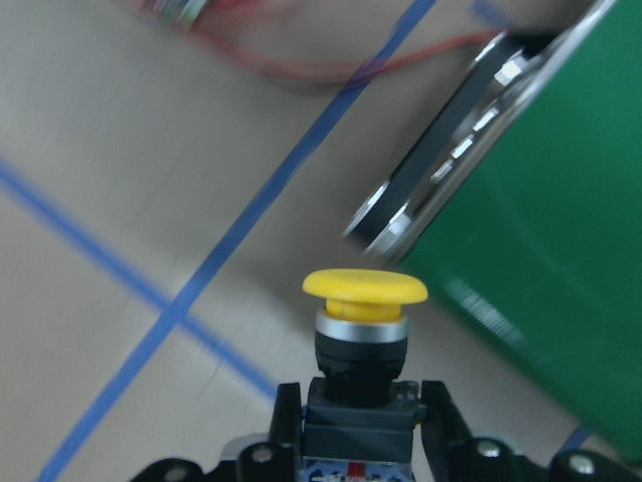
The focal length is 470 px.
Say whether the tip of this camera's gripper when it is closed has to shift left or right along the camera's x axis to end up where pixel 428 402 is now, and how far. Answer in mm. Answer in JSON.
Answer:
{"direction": "right", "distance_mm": 20}

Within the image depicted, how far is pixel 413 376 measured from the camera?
275mm

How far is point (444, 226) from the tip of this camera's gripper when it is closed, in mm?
93

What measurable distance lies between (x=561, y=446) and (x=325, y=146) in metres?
0.229

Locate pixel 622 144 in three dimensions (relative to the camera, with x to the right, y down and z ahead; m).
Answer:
(0.136, -0.045, 0.211)

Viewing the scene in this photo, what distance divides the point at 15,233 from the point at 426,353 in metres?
0.253

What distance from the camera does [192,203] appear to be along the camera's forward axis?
0.919ft

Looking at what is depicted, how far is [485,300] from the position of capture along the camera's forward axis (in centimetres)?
21.3

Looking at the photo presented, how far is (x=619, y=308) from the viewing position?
0.703 feet

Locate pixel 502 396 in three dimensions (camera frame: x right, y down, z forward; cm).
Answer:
(10.4, 9.0, 27.2)

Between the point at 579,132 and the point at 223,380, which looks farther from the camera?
the point at 223,380

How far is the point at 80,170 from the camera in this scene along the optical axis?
276 millimetres

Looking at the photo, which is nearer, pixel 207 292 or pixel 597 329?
pixel 597 329

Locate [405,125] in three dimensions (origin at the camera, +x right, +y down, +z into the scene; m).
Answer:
(0.051, -0.073, 0.288)

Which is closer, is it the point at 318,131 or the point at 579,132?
the point at 579,132

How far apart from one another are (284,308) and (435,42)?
189 mm

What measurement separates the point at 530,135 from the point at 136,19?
23.1 cm

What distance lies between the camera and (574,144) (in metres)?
0.211

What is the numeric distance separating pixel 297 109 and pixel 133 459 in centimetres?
23.3

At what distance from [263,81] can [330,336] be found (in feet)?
0.630

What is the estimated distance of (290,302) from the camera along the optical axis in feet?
0.932

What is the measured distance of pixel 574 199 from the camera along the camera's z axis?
0.696ft

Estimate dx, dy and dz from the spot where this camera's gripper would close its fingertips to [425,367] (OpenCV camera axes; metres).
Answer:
(0.047, 0.015, 0.113)

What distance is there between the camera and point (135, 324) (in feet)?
0.915

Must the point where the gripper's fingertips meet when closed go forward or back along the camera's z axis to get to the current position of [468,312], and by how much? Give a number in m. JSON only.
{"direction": "forward", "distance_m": 0.053}

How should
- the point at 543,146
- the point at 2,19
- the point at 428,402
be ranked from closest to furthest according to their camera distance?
the point at 428,402 < the point at 543,146 < the point at 2,19

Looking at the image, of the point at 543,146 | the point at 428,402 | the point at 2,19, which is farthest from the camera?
the point at 2,19
